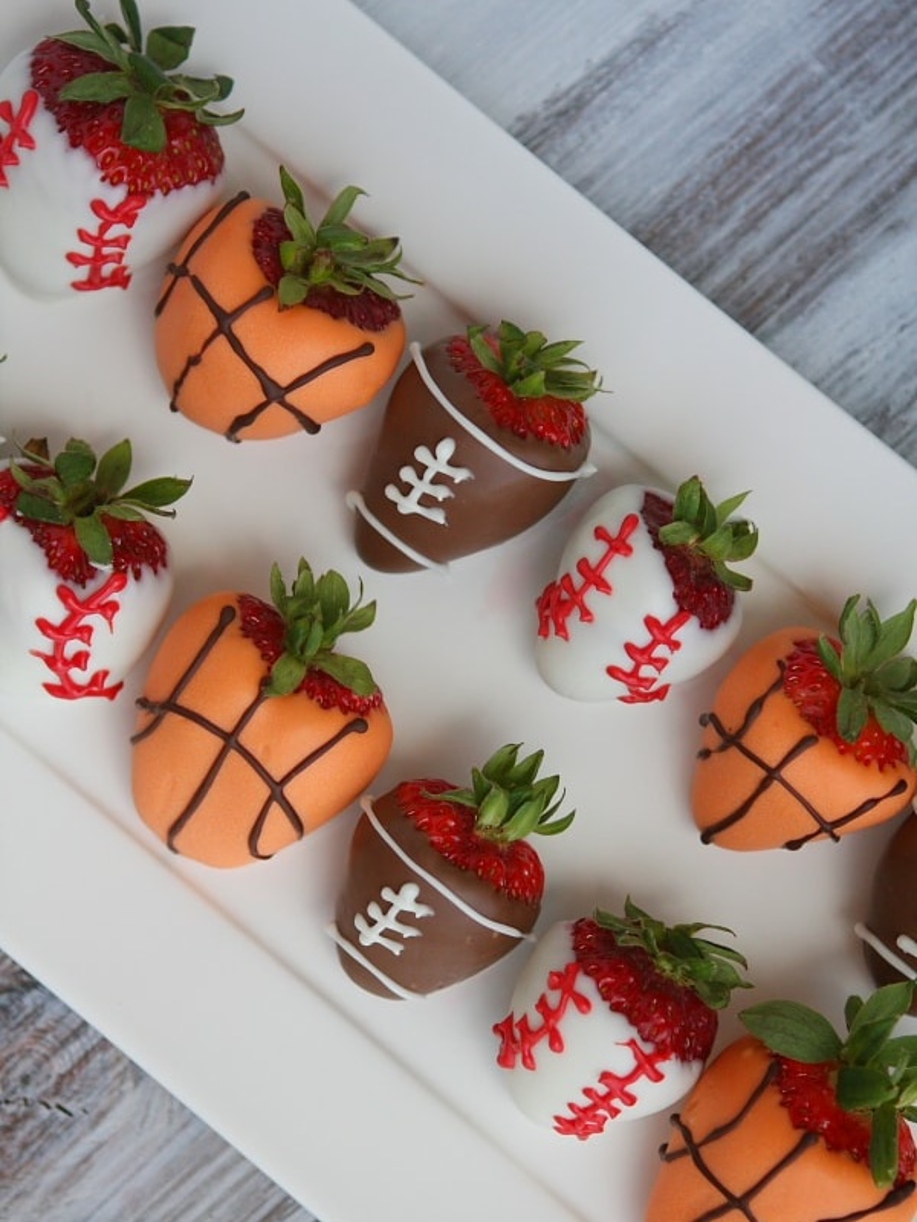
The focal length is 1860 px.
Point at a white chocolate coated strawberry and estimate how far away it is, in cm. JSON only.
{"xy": [621, 613], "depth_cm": 32.7}
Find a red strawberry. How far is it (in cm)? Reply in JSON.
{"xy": [443, 876], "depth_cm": 32.5}
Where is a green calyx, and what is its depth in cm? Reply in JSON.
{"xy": [89, 492], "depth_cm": 32.7}
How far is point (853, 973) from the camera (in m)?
0.343
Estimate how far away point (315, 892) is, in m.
0.344
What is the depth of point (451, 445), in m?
0.324
